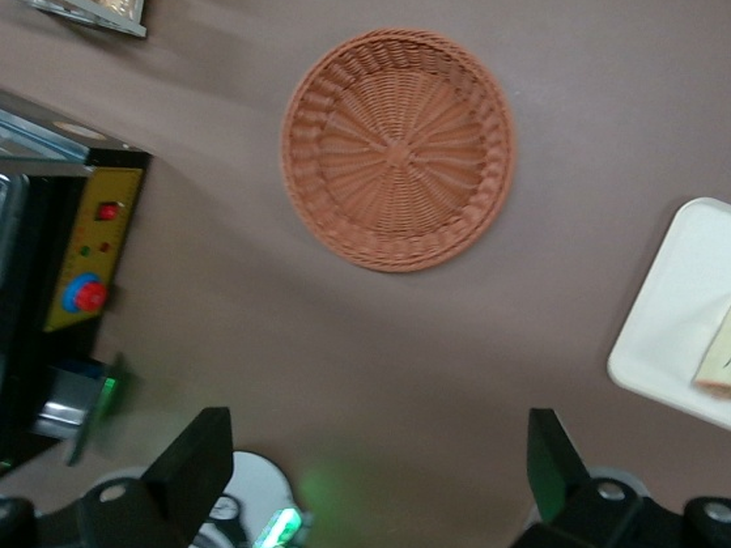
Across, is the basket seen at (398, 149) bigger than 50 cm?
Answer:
No
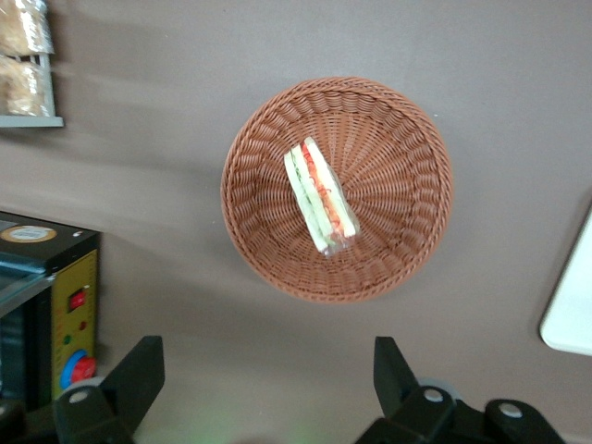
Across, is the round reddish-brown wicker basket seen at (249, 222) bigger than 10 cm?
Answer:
Yes
